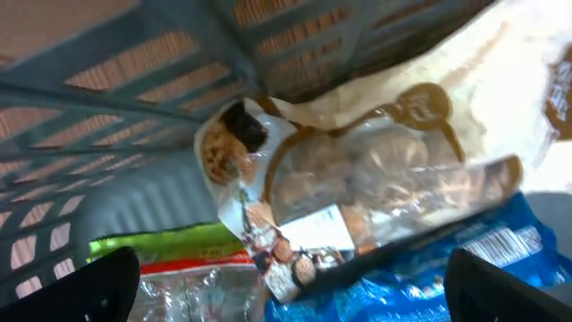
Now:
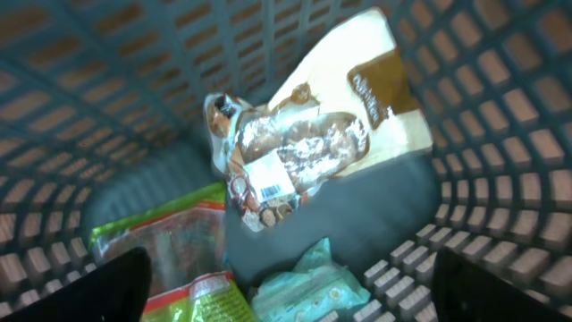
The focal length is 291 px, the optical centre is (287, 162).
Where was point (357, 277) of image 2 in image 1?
out of view
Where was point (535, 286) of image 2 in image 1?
out of view
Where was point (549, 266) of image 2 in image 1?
out of view
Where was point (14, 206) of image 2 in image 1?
out of view
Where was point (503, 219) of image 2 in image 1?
out of view
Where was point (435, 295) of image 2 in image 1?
on the gripper
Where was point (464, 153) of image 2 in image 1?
out of view
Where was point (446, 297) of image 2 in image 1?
on the gripper
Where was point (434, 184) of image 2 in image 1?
out of view
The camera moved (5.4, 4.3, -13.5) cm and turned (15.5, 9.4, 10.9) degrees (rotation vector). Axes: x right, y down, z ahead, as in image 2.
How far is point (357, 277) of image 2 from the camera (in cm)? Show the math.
In image 1: out of view, so can't triangulate
Depth by eye ≈ 31.5 cm
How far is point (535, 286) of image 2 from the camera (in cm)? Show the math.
In image 1: out of view, so can't triangulate
Depth by eye ≈ 18.8 cm
